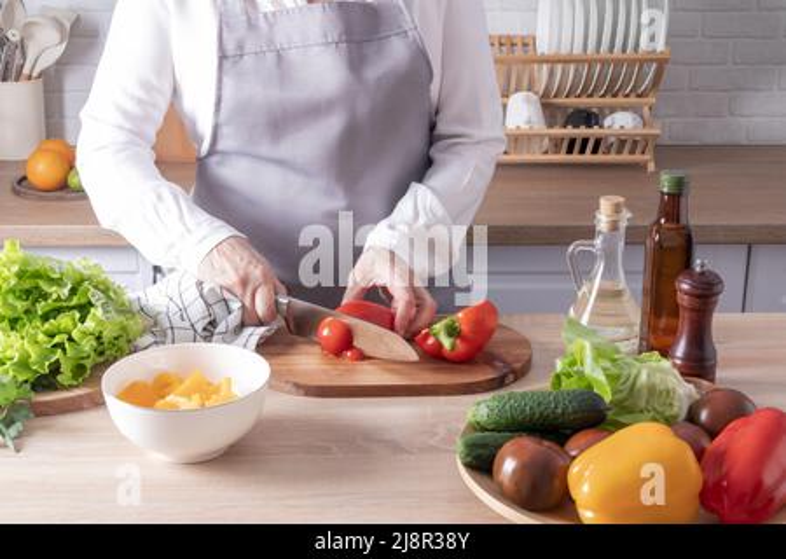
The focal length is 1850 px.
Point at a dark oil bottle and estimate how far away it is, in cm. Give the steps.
Position in the image: (666, 264)
Endpoints: (655, 350), (678, 172)
Size in pixels = sqrt((678 - 655)^2 + (350 - 172)^2) = 179 px
True size: about 24.7 cm
Distance from the camera = focal length * true size / size in pixels = 1850 * 24.7 / 179 = 255.3 cm
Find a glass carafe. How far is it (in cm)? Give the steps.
Position in the image: (606, 280)
Endpoints: (601, 198), (612, 341)
Size in pixels = sqrt((612 - 601)^2 + (341 - 198)^2) = 143 px
True size: about 20.1 cm
Distance from the camera = focal length * true size / size in pixels = 1850 * 20.1 / 143 = 260.0 cm
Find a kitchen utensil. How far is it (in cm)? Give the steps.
Position in the image: (392, 376)
Endpoints: (273, 372), (528, 369)
Size in pixels = sqrt((528 - 273)^2 + (372 - 369)^2) = 255 px
True size: about 35.3 cm
Distance from the camera = focal length * true size / size in pixels = 1850 * 35.3 / 255 = 256.1 cm
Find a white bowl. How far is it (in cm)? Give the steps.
Position in the image: (189, 423)
Endpoints: (109, 411), (264, 390)
Size in pixels = sqrt((264 - 109)^2 + (411 - 390)^2) = 156 px
True size: about 19.3 cm
Distance from the camera = focal length * true size / size in pixels = 1850 * 19.3 / 156 = 228.9 cm
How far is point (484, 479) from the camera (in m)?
2.230
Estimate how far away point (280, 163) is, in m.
3.002
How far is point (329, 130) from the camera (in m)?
2.977
